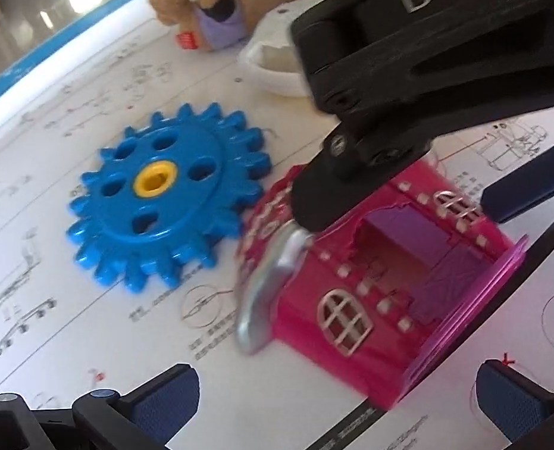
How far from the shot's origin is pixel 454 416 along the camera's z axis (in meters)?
0.154

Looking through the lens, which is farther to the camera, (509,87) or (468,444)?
(468,444)

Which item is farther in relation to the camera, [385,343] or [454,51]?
[385,343]

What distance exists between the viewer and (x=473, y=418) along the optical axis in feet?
0.496

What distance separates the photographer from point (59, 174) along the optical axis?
289 millimetres

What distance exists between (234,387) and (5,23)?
280.4 cm

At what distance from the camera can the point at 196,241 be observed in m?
0.214

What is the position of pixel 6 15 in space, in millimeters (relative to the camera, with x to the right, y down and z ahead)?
(-1737, -1322, 2180)

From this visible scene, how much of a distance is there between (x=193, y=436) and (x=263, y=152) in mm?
145

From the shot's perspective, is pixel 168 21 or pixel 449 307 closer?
pixel 449 307

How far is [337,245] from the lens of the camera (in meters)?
0.173

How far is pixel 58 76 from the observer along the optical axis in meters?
0.376

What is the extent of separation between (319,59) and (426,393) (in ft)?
0.467

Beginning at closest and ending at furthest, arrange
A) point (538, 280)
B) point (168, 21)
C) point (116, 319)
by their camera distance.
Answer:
point (538, 280) → point (116, 319) → point (168, 21)

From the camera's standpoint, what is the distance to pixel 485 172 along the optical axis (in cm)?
21.5

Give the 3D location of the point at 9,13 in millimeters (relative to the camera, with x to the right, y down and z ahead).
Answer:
(-1709, -1322, 2175)

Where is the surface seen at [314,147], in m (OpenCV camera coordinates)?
(0.020, -0.044, 0.247)

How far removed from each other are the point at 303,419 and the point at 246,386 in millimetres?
29

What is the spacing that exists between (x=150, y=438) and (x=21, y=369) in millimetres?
182

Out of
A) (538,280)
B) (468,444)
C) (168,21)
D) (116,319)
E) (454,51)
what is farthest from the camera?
(168,21)

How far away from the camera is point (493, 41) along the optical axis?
0.222 feet

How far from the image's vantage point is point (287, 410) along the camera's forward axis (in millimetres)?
171

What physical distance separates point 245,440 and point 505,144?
0.664 ft
